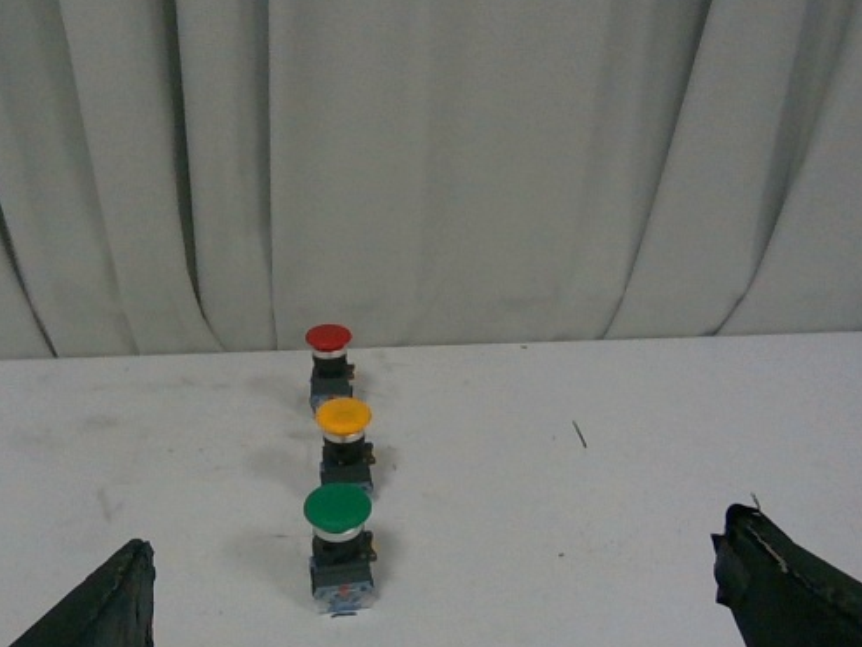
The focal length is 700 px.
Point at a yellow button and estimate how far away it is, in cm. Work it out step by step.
Position in the image: (342, 417)
Edges: (316, 417), (370, 417)
Size in the image = 370 − 316 = 54 px
Actual size ≈ 3.7 cm
Depth = focal length × actual size / size in the image = 700 × 3.7 / 54 = 48.0 cm
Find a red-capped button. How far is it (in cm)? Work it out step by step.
Position in the image: (330, 335)
Edges: (306, 338), (351, 338)
Size in the image = 351 − 306 = 45 px
Actual size ≈ 3.7 cm
Depth = focal length × actual size / size in the image = 700 × 3.7 / 45 = 57.6 cm
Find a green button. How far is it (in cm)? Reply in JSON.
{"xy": [339, 508], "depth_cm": 39.5}
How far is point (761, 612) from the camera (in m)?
0.091
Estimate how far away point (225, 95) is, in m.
0.554
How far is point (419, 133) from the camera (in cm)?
57.5
